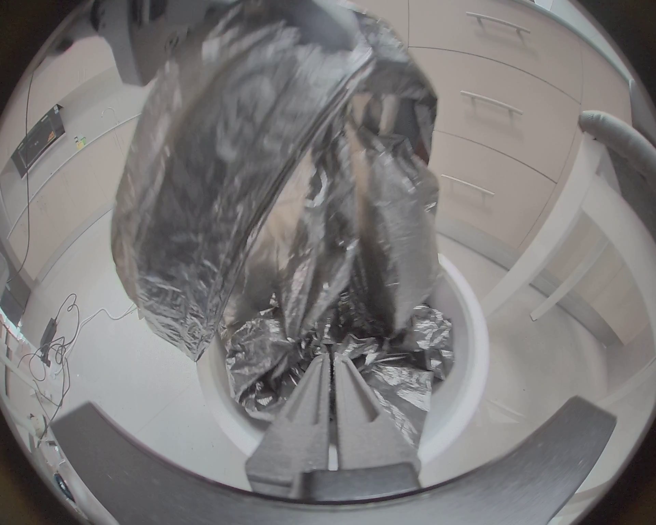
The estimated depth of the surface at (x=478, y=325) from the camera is 11.4 cm.
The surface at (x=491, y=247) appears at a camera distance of 45.4 cm.
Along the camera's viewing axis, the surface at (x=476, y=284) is 42.1 cm out.
